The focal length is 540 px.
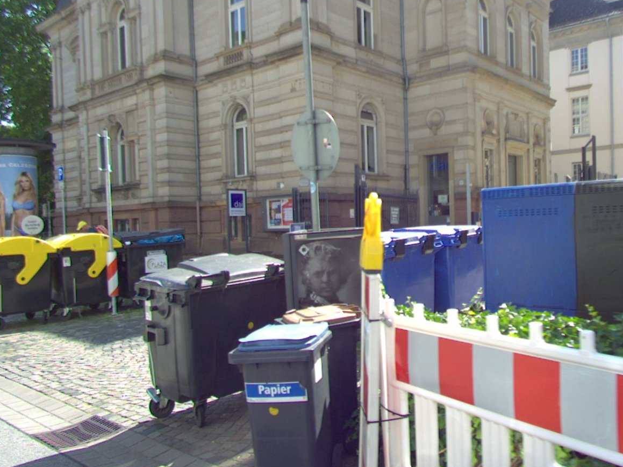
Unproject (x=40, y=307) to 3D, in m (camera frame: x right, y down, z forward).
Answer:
(-4.46, 1.18, 9.53)

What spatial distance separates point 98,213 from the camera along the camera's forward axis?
79.4 feet

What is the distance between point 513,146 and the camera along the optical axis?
21871mm

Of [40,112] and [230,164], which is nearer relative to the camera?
[230,164]

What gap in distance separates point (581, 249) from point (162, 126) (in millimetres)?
18465

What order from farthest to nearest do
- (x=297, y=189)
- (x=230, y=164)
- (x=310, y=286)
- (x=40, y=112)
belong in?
1. (x=40, y=112)
2. (x=230, y=164)
3. (x=297, y=189)
4. (x=310, y=286)

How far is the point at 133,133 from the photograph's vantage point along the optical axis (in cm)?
2215

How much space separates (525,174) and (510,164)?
929 mm

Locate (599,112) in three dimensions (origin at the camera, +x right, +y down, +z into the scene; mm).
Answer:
(20551, -8427, 36122)

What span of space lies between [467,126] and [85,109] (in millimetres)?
16587

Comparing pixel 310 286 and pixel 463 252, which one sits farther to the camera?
pixel 463 252

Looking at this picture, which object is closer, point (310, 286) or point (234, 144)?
point (310, 286)

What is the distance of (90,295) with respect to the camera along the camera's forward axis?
32.2ft

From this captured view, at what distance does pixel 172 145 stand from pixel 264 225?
17.7ft

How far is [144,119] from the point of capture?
2153cm

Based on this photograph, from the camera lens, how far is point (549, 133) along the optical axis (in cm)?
2495

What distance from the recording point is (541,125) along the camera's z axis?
24.3 meters

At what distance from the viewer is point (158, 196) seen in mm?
21282

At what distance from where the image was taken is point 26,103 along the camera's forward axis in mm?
35669

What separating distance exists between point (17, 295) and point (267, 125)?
10.9 metres

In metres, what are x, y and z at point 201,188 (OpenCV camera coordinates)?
(-4.20, -1.69, 21.56)

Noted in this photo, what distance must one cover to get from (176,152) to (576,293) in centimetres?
1816

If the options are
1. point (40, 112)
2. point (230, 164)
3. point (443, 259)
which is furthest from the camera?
point (40, 112)
